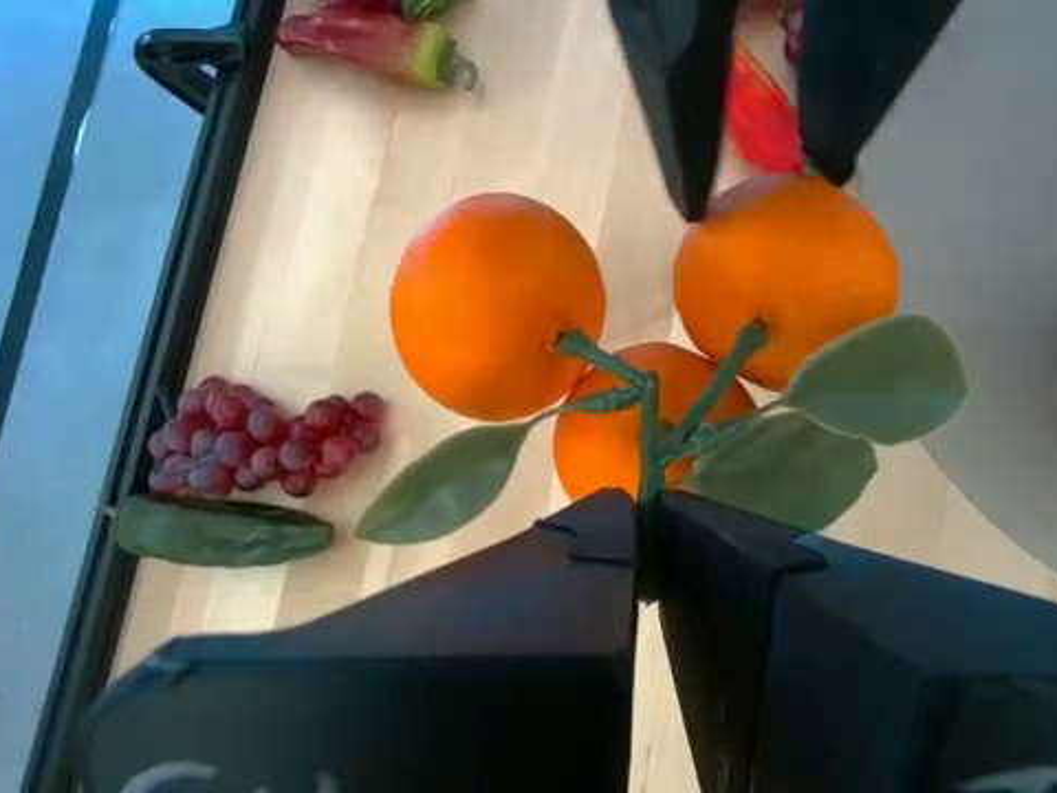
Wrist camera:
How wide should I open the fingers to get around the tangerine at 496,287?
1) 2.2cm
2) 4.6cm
2) 4.6cm
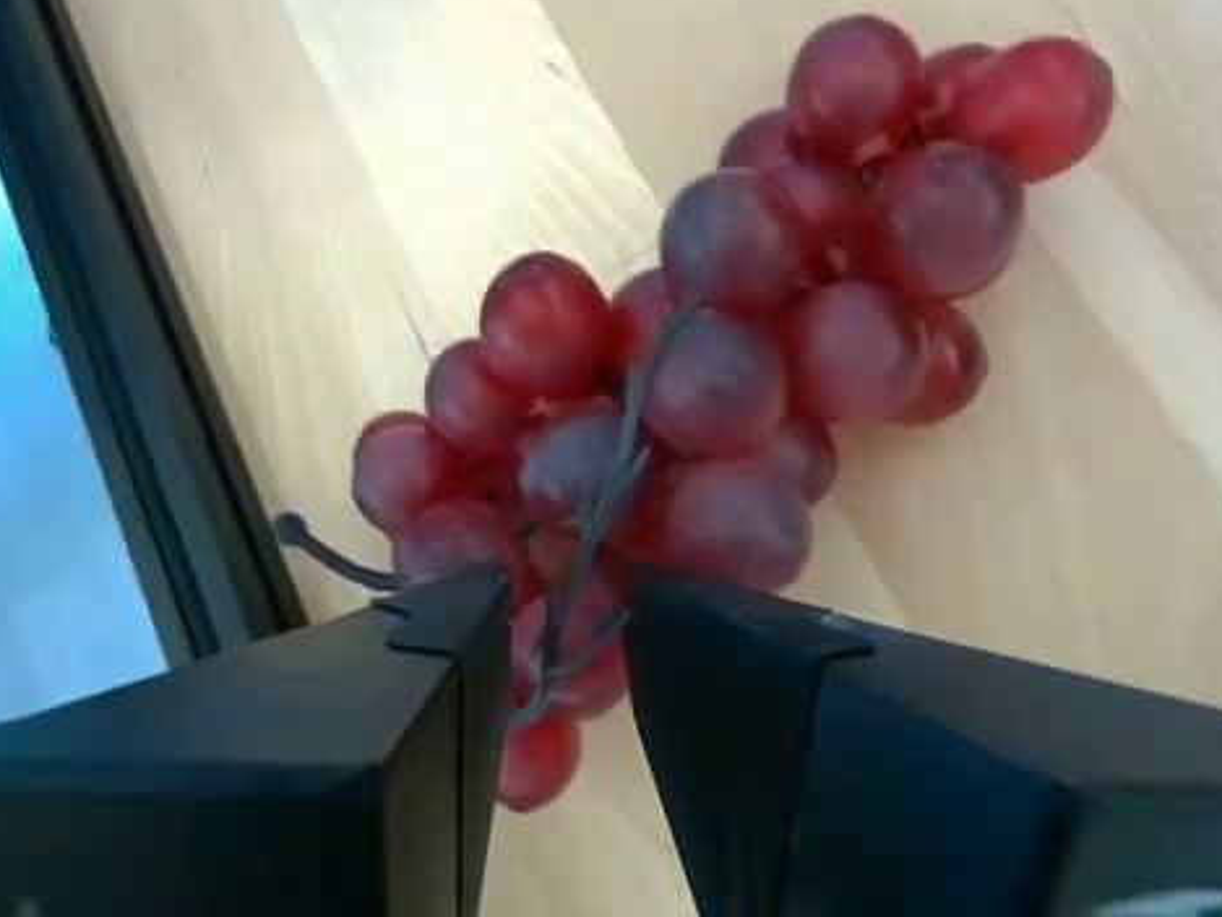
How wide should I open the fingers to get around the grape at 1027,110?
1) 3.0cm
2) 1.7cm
2) 1.7cm
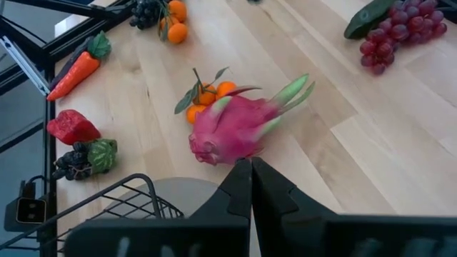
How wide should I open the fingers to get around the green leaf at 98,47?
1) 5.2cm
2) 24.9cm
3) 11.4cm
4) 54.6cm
1) 5.2cm
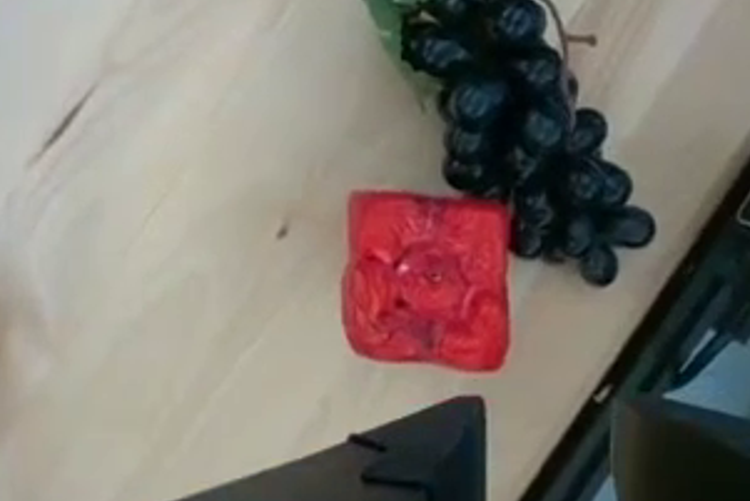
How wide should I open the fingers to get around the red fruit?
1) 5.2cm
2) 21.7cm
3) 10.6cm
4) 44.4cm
1) 5.2cm
